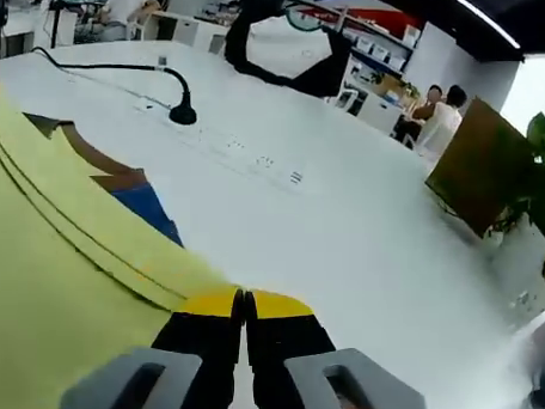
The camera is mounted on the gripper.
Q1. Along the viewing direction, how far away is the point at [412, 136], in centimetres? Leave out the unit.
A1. 222

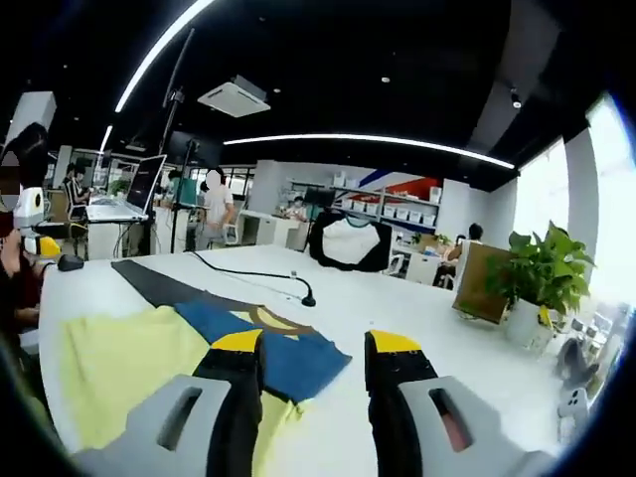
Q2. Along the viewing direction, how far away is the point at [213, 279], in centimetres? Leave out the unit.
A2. 54

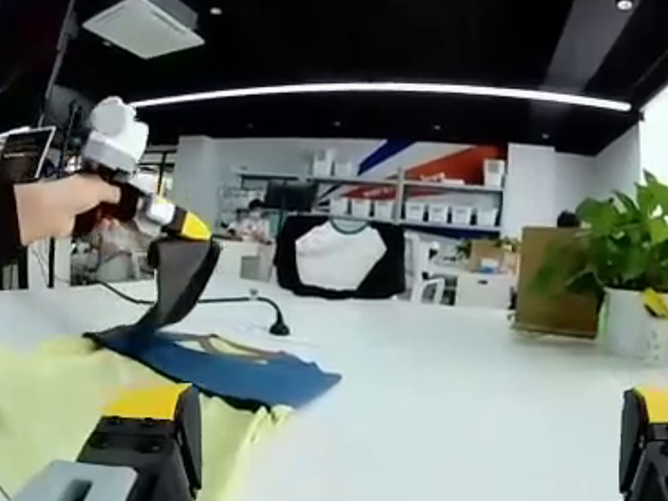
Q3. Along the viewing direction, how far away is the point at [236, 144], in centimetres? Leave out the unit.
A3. 630

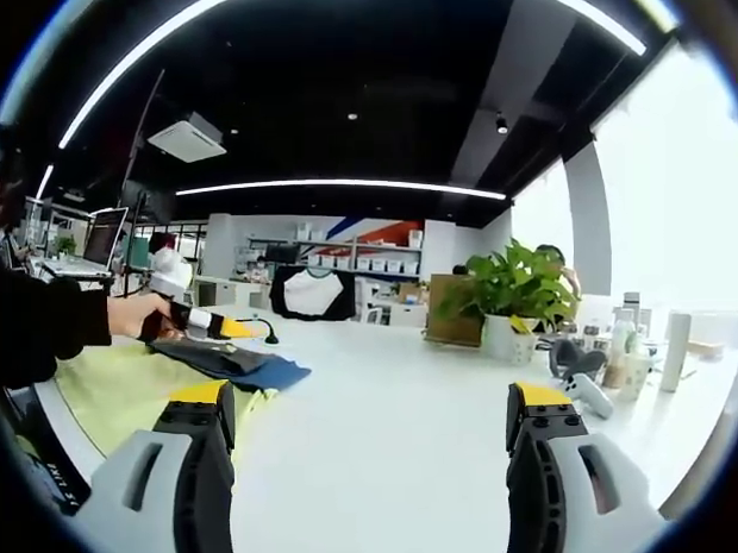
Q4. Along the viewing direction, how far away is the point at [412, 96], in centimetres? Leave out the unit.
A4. 214

